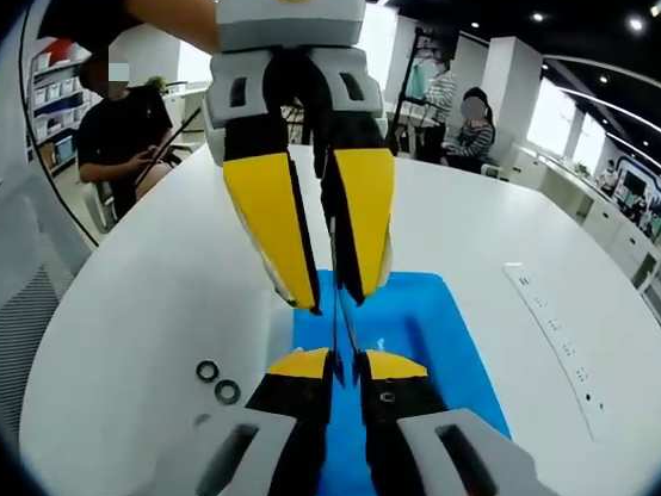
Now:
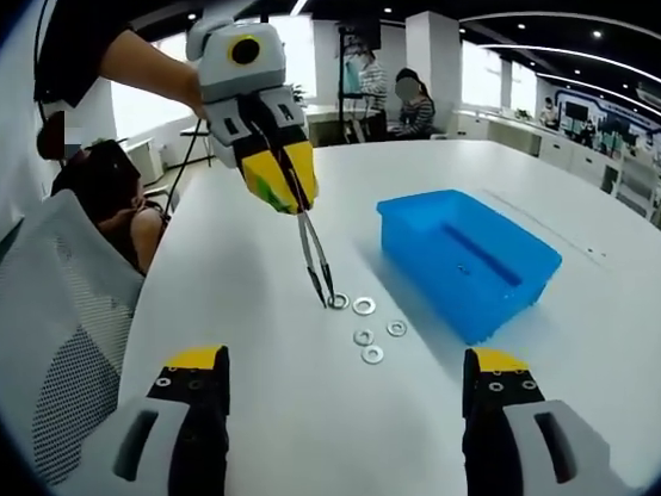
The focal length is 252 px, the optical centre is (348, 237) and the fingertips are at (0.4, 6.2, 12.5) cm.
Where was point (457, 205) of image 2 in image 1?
[436, 299]
